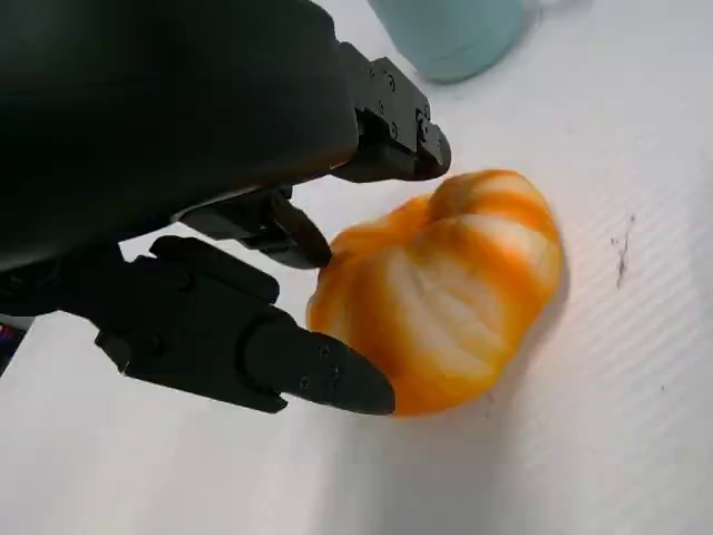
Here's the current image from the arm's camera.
Point <461, 253> and point <198, 310>: which is further from the camera?
Point <461, 253>.
Point <538, 224> and point <477, 45>: which is further from the camera?
Point <477, 45>.
The bread seen at <446, 294> and point <230, 308>: which is further from the camera?
The bread seen at <446, 294>.
Point <644, 201> and point <398, 305>: which is further from the camera?
Point <644, 201>.
Estimate the real-world distance between the bread seen at <446, 294> and point <461, 253>.
About 0.016 meters.
how far is it point <538, 224> to point <398, 305>
About 0.057 meters.
distance from point <198, 310> to point <230, 308>?
About 0.007 meters.
